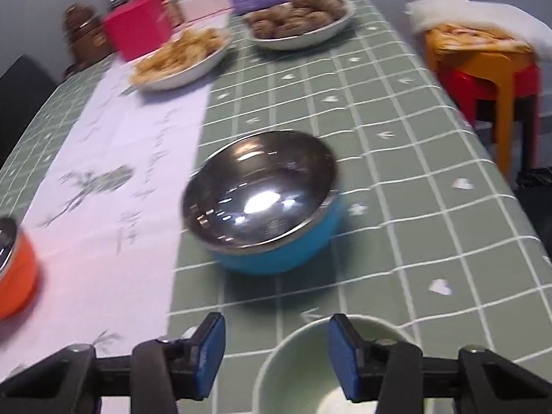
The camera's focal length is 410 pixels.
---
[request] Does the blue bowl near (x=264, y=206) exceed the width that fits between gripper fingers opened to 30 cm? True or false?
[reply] false
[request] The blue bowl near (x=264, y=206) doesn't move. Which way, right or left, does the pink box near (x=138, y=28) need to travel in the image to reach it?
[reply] right
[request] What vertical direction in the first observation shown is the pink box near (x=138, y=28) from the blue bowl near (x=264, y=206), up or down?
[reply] up
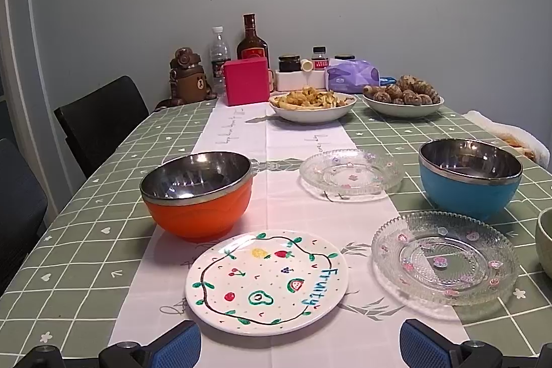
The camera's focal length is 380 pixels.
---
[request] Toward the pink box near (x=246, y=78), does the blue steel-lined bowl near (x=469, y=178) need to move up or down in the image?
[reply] up
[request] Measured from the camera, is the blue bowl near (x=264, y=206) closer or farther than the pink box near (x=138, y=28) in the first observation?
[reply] closer
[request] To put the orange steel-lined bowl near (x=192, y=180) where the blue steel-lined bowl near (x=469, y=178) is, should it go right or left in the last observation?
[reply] right
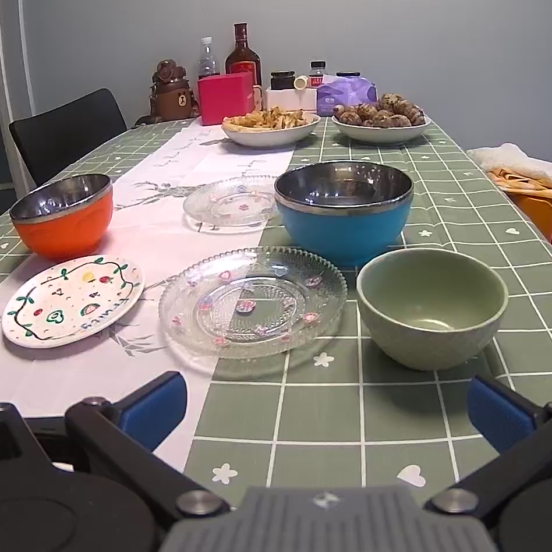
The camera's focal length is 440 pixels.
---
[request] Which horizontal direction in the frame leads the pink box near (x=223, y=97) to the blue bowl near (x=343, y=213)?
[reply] right
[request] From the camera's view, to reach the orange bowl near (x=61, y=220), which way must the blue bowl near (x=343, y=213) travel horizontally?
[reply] left
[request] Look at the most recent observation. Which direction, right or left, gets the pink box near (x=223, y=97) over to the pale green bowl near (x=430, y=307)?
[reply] right
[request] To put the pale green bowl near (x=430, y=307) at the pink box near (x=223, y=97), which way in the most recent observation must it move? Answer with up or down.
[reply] up
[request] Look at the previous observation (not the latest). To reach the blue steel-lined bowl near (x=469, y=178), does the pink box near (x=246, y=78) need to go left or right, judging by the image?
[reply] right
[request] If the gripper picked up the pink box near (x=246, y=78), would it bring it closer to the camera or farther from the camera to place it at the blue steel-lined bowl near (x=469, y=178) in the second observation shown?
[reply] closer
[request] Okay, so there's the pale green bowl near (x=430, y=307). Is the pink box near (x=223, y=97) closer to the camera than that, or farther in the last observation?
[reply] farther
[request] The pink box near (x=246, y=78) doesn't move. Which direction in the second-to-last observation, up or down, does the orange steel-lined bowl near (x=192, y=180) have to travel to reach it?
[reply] up
